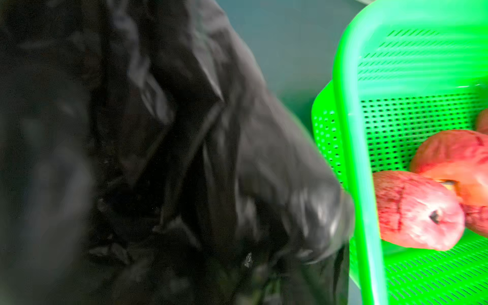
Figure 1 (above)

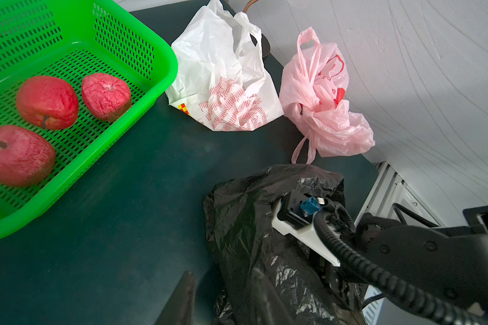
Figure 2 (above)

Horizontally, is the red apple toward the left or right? Left
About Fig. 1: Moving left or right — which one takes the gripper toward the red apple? Right
